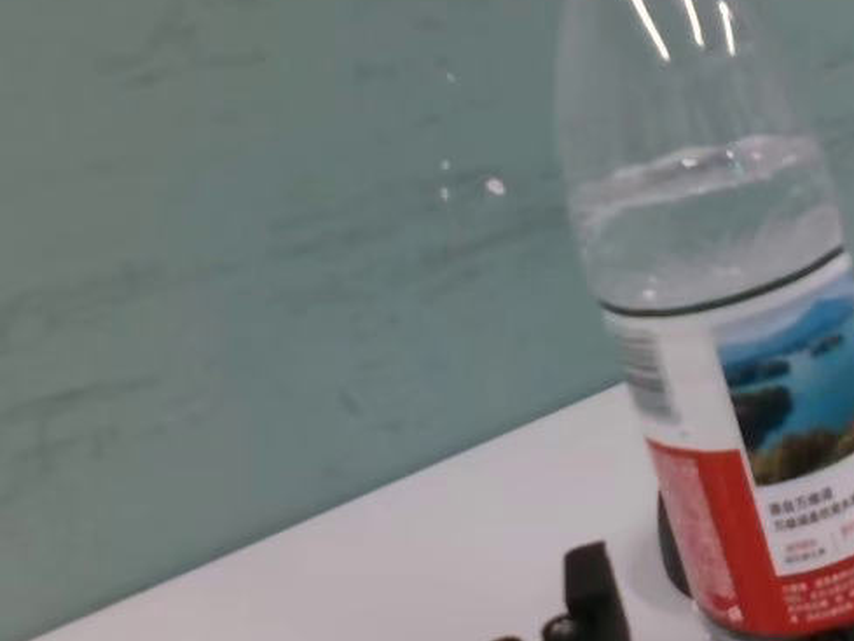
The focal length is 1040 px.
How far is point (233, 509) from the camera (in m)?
0.509
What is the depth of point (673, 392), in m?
0.249
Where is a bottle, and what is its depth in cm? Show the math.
Position in the image: (701, 196)
Edges: (592, 288), (838, 216)
Apparent span = sqrt((838 - 592)**2 + (288 - 216)**2) = 256 px
Real span ~ 6.1 cm
Distance from the camera = focal length * real span / apparent span = 1040 * 6.1 / 256 = 24.8 cm
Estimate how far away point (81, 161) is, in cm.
45.8
